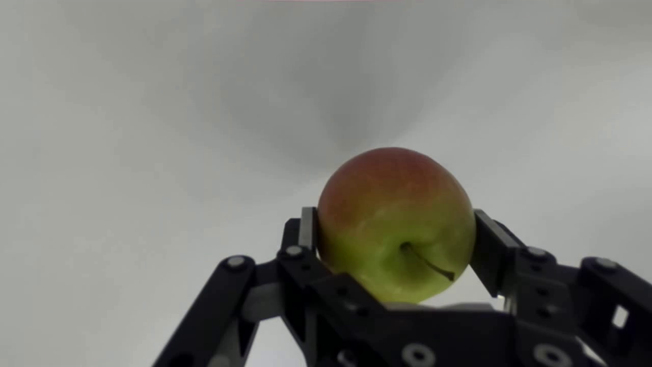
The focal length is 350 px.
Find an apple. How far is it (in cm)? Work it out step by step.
Position in the image: (391, 204)
Endpoints: (328, 181), (465, 268)
Size in the image = √((465 − 328)² + (268 − 181)²) = 162 px
Real size ≈ 6.8 cm
Distance from the camera = focal length × real size / size in the image = 350 × 6.8 / 162 = 14.7 cm
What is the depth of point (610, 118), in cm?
21.9
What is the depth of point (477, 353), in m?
0.07
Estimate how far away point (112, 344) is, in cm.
24.2
